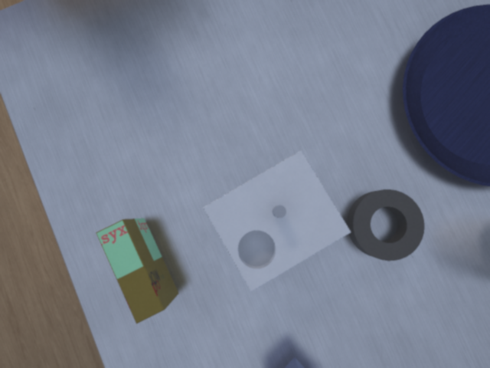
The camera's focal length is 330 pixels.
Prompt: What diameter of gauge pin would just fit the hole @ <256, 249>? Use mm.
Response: About 32 mm.

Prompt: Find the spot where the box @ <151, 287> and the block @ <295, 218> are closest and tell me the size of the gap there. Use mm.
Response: About 58 mm.

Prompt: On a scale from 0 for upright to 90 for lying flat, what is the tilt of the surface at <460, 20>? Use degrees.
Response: About 58 deg.

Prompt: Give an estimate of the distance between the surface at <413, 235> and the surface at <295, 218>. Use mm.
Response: About 107 mm.

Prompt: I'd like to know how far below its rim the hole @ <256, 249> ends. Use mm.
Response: About 13 mm.

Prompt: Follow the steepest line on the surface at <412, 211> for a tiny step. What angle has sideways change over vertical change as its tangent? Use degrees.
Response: About 90 deg.

